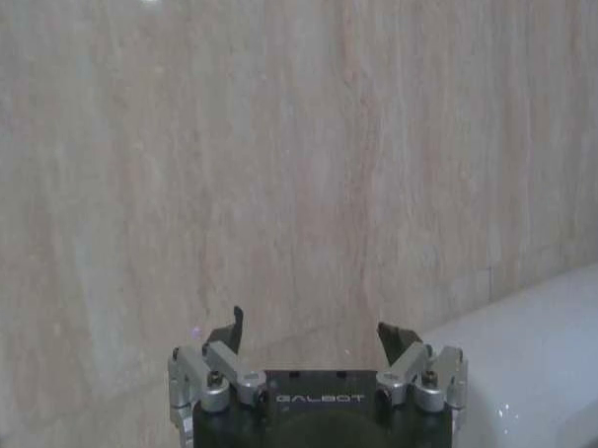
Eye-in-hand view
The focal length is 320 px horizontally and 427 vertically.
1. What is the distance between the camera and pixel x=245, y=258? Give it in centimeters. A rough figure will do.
27 cm
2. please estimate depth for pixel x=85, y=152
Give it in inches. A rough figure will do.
9 in
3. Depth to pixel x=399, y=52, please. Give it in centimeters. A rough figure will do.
33 cm
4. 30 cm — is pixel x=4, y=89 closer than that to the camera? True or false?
true
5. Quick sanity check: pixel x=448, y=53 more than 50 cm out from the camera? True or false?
false
